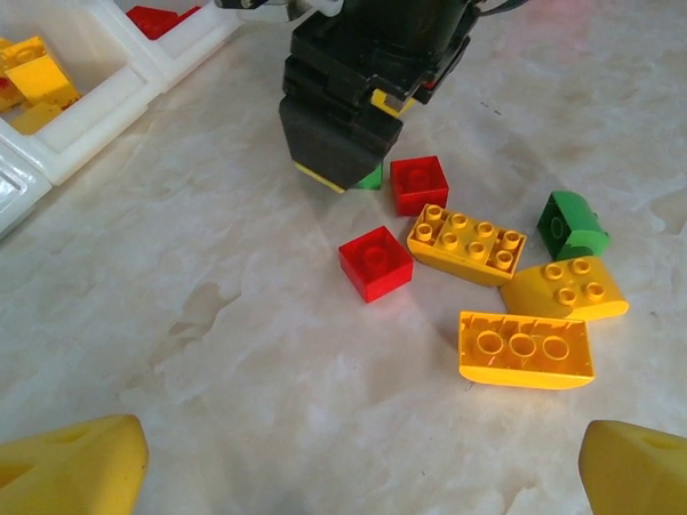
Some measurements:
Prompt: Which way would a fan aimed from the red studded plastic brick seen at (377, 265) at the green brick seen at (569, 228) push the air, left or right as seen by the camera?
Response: right

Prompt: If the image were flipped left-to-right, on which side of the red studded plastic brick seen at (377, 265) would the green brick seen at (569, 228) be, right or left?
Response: left

